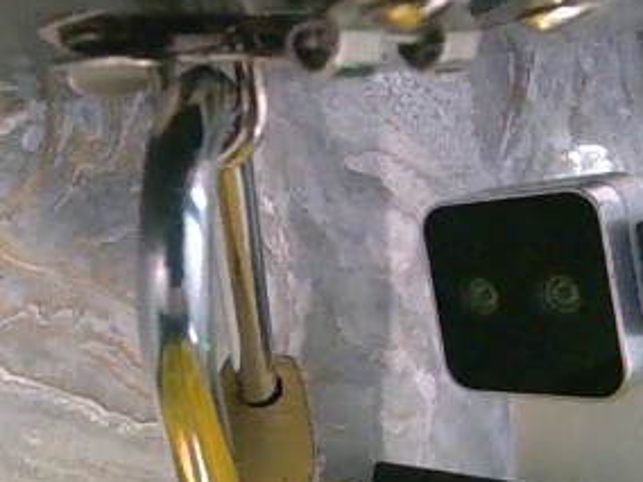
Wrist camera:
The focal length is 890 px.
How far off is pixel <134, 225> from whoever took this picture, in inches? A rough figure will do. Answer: 6 inches or so.
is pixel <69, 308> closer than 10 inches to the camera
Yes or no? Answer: yes
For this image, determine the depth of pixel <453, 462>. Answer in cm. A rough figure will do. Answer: The depth is 25 centimetres.
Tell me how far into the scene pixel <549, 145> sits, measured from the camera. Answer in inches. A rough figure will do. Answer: 12 inches from the camera.
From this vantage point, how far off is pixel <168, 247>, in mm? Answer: About 64 millimetres from the camera.
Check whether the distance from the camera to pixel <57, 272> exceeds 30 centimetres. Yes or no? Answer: no
